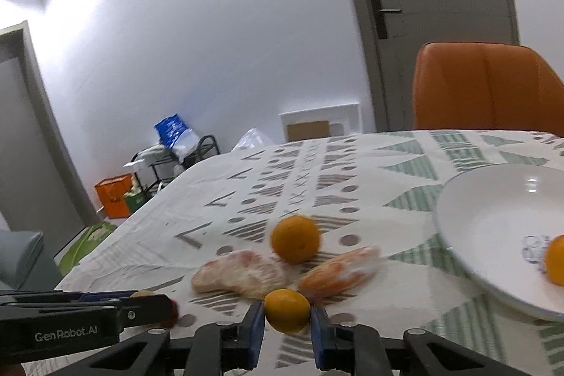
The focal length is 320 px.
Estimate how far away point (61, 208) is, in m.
2.239
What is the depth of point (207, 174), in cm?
54.7
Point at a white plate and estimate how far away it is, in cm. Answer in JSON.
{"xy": [496, 216], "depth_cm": 25.4}
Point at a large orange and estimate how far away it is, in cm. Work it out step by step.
Pixel: (296, 236)
Edge pixels: (279, 222), (313, 256)
Size in the image = sqrt((313 - 279)^2 + (256 - 222)^2) = 48 px
Actual size ≈ 4.1 cm
Depth = focal length * actual size / size in the image = 320 * 4.1 / 48 = 27.3 cm
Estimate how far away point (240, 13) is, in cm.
146.1
